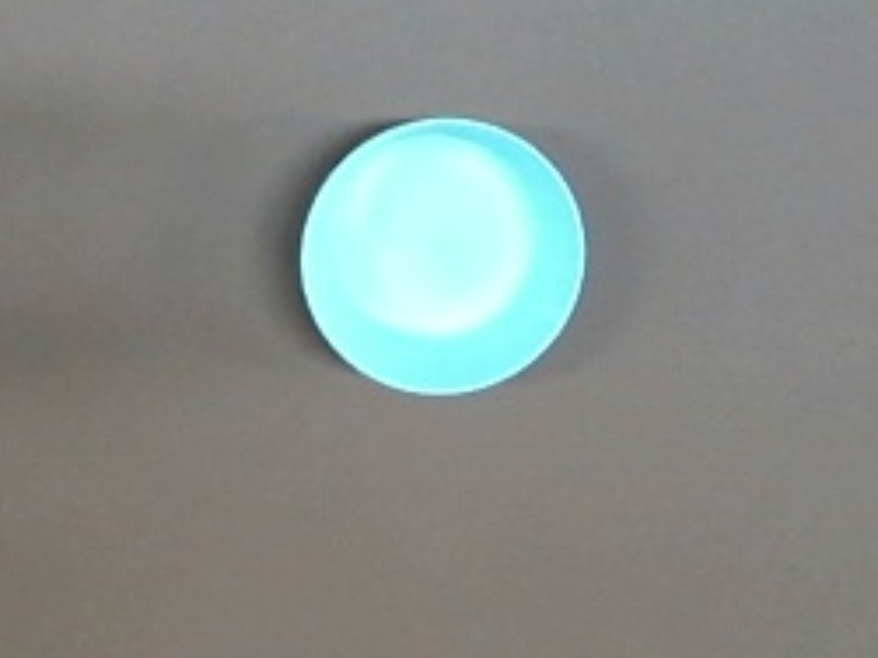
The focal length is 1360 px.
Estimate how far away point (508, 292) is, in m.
0.601
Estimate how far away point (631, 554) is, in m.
0.638
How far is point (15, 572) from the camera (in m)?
0.643
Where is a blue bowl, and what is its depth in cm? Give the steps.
Pixel: (442, 246)
Opposite edges: (302, 257), (582, 257)
Span in the image = 582 − 302 = 280 px
True span ≈ 12.1 cm
Depth = focal length × true span / span in the image = 1360 × 12.1 / 280 = 58.8 cm
